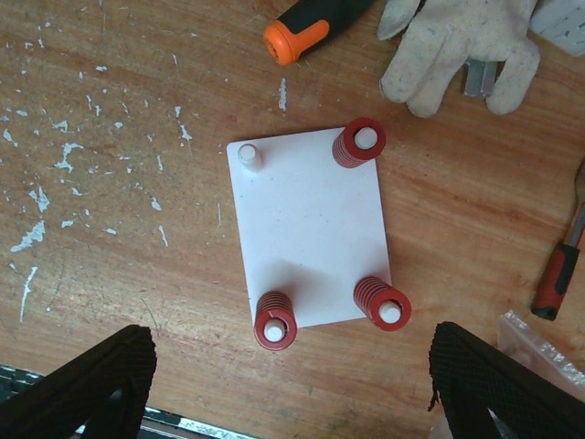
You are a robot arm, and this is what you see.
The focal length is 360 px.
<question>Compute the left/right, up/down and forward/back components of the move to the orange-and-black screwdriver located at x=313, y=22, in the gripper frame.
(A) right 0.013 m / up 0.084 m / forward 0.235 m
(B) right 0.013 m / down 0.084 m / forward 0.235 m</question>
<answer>A</answer>
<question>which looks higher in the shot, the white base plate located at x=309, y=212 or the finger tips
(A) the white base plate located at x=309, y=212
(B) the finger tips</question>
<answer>A</answer>
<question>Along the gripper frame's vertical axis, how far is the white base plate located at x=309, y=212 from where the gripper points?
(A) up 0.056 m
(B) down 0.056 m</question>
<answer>B</answer>
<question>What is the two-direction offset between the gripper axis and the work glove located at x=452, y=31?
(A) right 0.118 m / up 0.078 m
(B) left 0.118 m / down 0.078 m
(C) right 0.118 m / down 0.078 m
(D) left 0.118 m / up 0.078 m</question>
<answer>A</answer>
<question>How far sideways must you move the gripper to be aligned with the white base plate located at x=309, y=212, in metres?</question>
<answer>Right 0.012 m</answer>
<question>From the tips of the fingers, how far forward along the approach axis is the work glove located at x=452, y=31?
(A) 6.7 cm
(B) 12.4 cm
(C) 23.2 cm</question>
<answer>C</answer>
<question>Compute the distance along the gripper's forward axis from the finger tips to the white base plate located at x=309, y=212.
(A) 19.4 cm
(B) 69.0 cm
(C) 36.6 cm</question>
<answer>A</answer>
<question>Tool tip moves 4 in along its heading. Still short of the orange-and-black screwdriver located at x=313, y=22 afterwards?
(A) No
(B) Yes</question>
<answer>B</answer>
